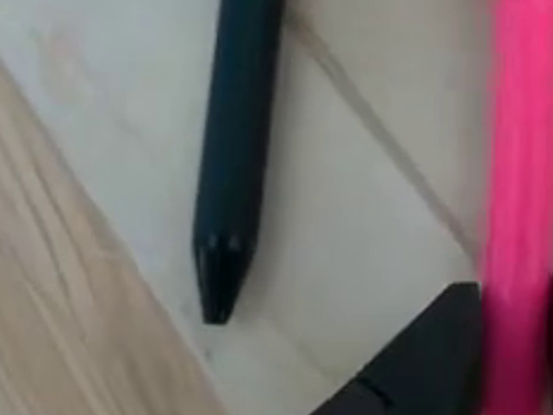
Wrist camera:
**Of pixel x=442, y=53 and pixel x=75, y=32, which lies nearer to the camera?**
Pixel x=442, y=53

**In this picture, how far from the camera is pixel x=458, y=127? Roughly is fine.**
10 cm

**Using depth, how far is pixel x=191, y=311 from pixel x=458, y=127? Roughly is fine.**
4 cm

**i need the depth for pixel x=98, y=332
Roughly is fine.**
12 cm

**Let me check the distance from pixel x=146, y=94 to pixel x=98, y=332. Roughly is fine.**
3 cm

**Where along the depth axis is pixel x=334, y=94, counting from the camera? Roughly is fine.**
11 cm

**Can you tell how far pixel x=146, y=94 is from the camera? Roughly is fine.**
12 cm

